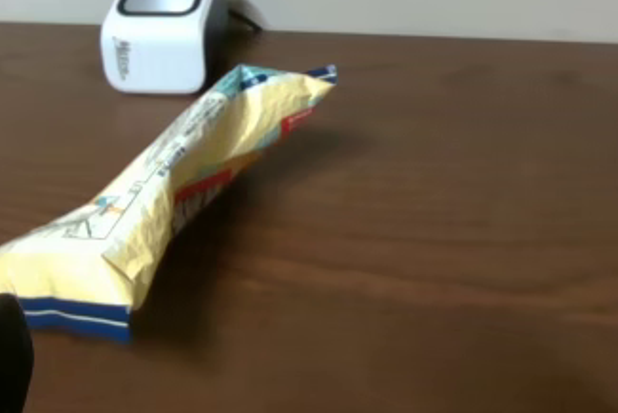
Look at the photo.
Input: fingers to the snack bag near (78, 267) how far
Tell me briefly.
Output: Around 22.9 centimeters to the snack bag.
